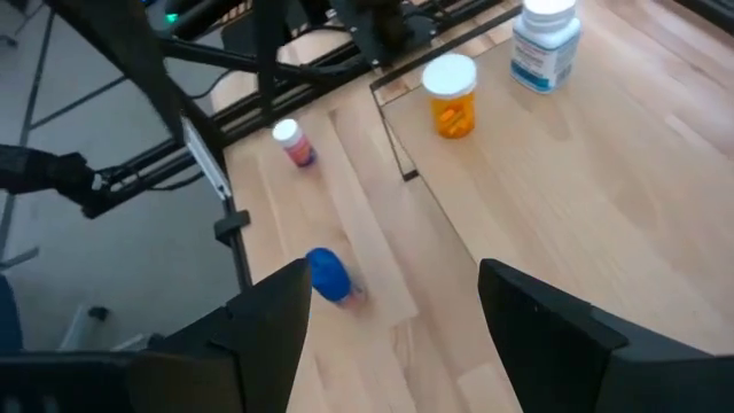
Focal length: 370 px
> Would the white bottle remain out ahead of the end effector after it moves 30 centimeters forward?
Nope
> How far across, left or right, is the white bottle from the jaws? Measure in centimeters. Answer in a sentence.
The left-right offset of the white bottle with respect to the end effector is 13.9 centimeters right.
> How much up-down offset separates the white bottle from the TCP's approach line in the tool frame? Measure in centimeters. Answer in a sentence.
In the gripper's frame, the white bottle sits relative to its pointing line, up or down, at 8.5 centimeters up.
